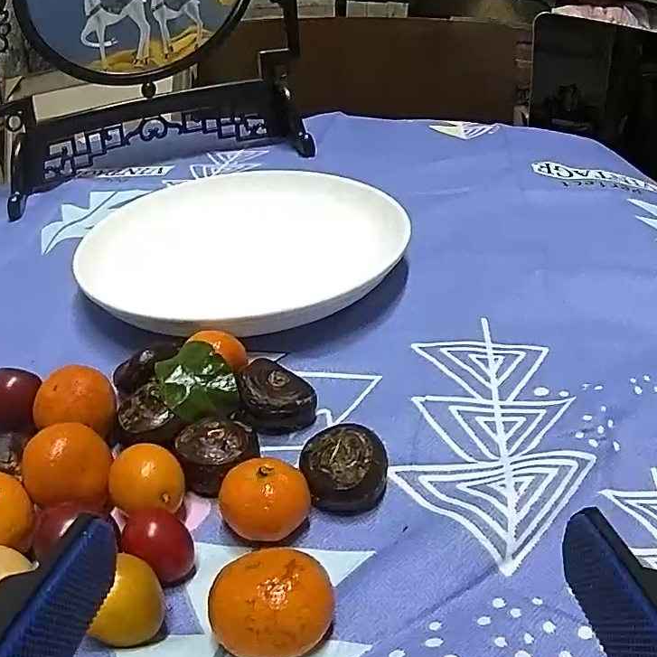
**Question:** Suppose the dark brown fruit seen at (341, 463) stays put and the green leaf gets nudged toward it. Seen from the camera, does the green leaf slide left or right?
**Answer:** right

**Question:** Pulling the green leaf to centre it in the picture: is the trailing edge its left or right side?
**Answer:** left

